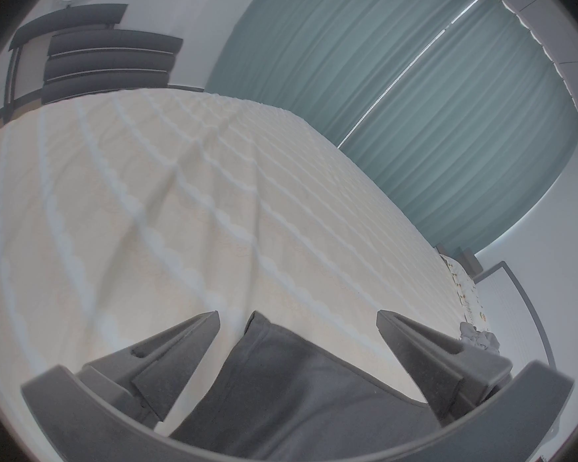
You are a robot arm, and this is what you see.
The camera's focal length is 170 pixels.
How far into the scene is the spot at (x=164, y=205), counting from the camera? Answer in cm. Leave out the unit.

16.2

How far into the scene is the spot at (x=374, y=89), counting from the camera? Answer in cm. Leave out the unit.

96.9

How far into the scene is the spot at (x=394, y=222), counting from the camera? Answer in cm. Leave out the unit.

69.0

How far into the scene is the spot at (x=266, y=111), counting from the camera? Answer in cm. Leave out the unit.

64.5

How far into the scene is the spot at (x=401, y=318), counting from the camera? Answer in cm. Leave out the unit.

7.2

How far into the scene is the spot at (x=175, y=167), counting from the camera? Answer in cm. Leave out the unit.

19.5

